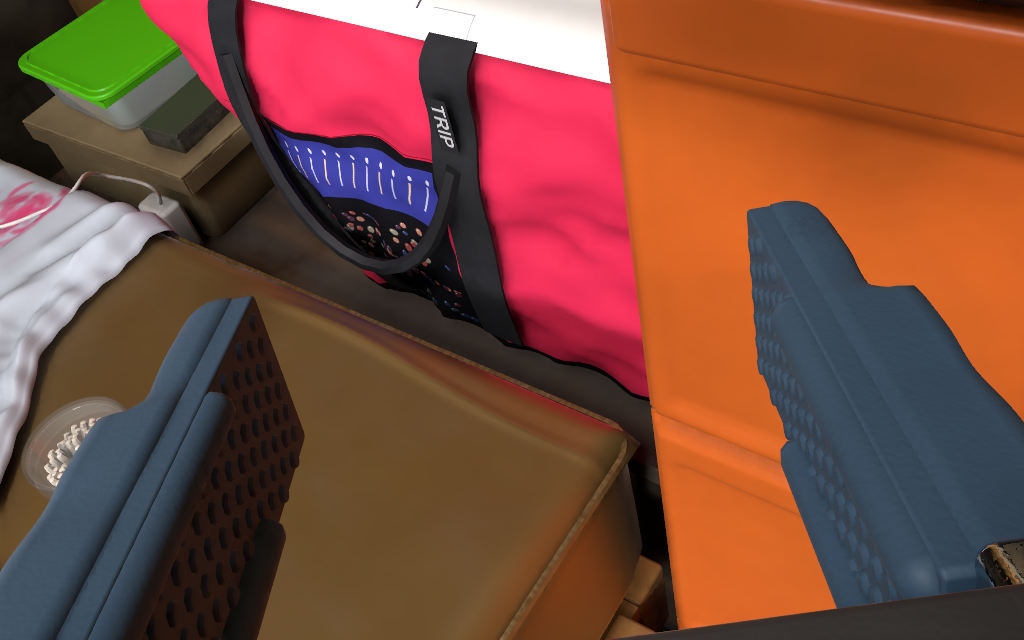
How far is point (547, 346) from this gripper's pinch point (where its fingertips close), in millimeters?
580

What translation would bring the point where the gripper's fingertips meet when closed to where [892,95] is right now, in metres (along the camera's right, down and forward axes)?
(0.103, -0.062, 0.109)

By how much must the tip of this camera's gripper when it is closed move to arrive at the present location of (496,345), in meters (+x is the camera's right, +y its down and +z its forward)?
(-0.013, 0.020, 0.645)

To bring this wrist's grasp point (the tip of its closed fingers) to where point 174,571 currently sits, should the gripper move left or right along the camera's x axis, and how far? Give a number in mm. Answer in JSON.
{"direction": "left", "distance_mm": 38}

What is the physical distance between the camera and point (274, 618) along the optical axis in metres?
0.522

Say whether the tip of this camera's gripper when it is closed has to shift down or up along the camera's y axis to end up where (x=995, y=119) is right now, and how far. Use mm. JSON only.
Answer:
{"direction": "up", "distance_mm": 53}

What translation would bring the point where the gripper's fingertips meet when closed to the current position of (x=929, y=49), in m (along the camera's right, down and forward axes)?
(0.107, -0.071, 0.094)

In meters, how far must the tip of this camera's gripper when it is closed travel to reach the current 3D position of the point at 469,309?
0.608

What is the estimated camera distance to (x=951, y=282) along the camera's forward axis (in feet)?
1.005

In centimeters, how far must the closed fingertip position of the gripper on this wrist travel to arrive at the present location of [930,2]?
16.2

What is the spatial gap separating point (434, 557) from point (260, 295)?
10.06 inches

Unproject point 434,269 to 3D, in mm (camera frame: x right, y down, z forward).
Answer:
(-59, -38, 734)

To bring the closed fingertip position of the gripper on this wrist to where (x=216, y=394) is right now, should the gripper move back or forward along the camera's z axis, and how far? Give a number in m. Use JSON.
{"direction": "back", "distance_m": 0.027}

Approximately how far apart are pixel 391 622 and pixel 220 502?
40.5 cm

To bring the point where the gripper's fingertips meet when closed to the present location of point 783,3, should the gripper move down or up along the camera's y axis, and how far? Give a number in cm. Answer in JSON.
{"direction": "up", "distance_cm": 8.7}

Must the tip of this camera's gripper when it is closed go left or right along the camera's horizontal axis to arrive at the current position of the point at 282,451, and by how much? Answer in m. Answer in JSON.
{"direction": "left", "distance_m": 0.036}

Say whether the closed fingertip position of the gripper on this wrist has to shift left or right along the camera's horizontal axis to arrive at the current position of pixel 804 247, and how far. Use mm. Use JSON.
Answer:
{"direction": "right", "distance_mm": 39}

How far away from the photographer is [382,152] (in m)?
0.677

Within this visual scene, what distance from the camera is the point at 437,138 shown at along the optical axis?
1.995 feet

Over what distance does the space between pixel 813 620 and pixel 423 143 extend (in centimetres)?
58.2
